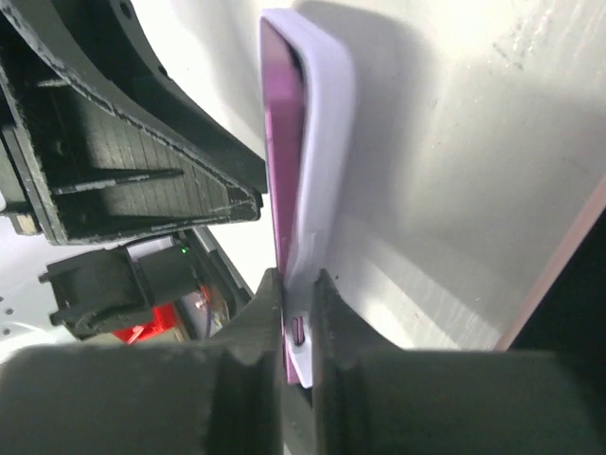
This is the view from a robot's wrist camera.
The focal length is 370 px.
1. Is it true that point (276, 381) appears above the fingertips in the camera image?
no
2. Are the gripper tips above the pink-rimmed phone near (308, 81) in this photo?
no
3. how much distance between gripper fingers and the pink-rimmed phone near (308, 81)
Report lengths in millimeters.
83
